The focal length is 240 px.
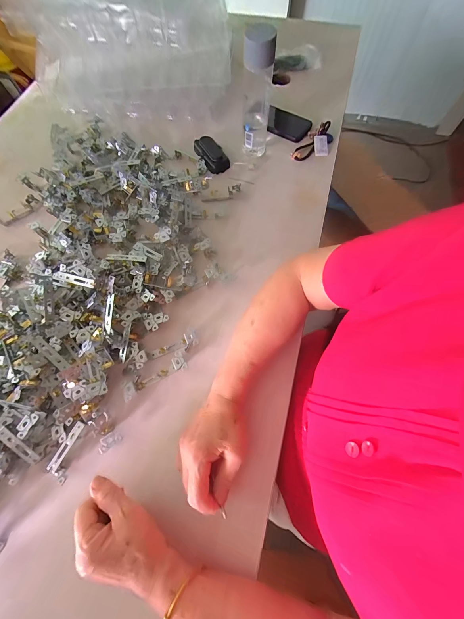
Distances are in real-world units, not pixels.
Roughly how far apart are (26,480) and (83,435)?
10.1 cm

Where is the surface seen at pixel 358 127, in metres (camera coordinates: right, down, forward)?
(1.027, -1.475, 1.946)

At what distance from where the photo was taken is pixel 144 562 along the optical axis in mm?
263

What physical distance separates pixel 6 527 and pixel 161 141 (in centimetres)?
87.3

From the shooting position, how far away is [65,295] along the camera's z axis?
0.416 m

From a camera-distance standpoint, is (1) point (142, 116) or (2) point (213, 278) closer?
(2) point (213, 278)

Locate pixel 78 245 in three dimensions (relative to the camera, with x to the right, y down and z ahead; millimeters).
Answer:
(-301, -125, 471)

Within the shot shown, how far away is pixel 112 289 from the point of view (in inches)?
15.84

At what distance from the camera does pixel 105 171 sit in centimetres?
52.5

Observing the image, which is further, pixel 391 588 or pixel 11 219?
pixel 11 219

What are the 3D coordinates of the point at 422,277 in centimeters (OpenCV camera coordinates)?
(16.8, -2.9, 21.2)

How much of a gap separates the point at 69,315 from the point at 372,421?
0.430 metres

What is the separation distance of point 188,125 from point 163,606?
0.872 m

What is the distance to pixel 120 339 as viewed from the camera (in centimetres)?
38.7

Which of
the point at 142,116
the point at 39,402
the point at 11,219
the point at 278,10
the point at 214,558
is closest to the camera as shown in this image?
the point at 214,558

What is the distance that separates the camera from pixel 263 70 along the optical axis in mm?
430

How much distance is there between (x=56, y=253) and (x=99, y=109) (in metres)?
0.452

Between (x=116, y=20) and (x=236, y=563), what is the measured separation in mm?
940

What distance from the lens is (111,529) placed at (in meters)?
0.274

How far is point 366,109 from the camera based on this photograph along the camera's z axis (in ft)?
5.819

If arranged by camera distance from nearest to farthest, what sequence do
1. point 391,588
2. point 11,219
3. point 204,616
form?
point 391,588 → point 204,616 → point 11,219

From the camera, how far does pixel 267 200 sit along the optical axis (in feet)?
1.795

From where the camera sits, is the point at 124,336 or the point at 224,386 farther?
the point at 124,336
